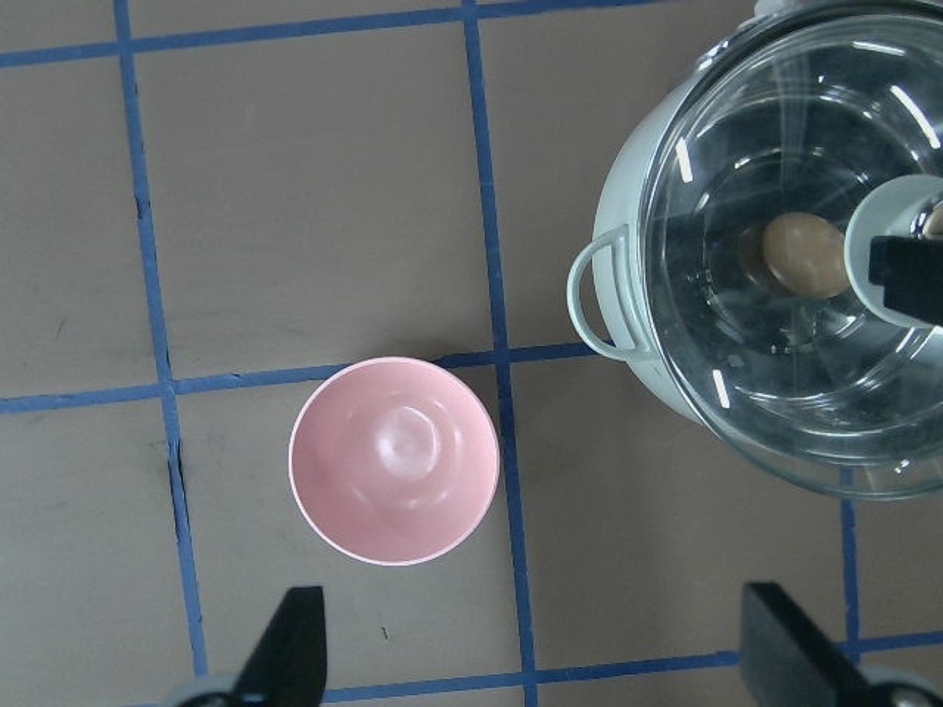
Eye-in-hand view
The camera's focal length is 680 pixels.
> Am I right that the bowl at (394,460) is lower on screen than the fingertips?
No.
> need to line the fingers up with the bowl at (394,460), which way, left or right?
Left.
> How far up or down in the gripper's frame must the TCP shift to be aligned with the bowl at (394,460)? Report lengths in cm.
Down: 4.9 centimeters.
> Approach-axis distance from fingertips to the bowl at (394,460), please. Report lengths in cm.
31.5 centimeters.
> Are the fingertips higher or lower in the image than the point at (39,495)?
Lower.
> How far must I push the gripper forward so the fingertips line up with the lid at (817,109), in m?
0.266 meters.
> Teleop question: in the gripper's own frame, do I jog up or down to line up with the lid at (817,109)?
Up.
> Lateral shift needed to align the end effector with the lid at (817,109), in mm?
Right: 192 millimeters.
